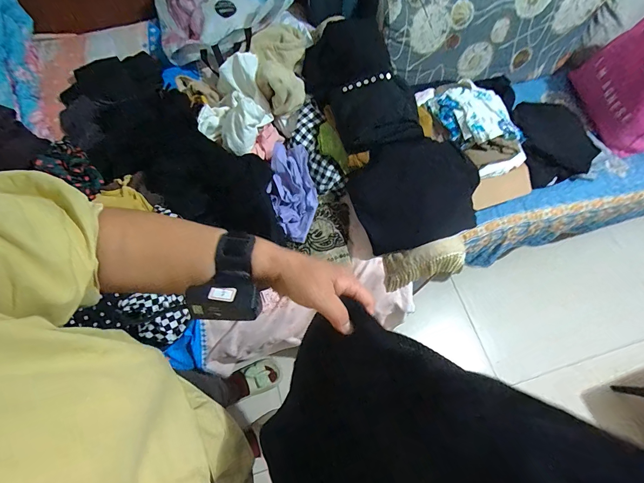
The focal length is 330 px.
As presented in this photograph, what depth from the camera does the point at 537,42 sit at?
42.39 inches

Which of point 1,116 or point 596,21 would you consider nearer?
point 1,116

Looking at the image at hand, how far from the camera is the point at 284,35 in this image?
96.1 centimetres

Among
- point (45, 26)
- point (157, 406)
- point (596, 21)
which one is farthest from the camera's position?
point (596, 21)

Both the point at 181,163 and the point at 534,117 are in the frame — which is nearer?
the point at 181,163

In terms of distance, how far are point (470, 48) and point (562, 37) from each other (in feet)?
1.13

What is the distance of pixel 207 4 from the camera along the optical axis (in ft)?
3.00

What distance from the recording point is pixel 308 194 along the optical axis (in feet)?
2.91

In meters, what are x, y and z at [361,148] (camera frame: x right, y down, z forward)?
(0.097, -0.227, 0.799)

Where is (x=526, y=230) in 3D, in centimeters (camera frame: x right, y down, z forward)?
(64.4, -3.5, 103.5)

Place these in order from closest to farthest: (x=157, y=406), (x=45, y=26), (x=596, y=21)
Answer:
(x=157, y=406) < (x=45, y=26) < (x=596, y=21)

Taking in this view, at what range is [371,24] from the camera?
93.1 cm

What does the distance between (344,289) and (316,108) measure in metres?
0.67

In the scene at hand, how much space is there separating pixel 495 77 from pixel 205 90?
0.97 meters

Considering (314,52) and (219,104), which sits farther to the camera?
(314,52)

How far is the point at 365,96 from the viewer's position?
805 millimetres

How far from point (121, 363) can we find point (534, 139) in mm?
1238

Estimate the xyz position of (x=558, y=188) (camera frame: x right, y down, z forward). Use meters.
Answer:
(0.745, -0.168, 1.035)

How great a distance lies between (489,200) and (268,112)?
0.67 metres

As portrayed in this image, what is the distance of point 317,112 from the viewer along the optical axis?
863 mm

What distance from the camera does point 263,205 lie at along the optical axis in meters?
0.83

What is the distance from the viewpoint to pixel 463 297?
1325mm

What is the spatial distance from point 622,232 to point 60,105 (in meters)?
2.05
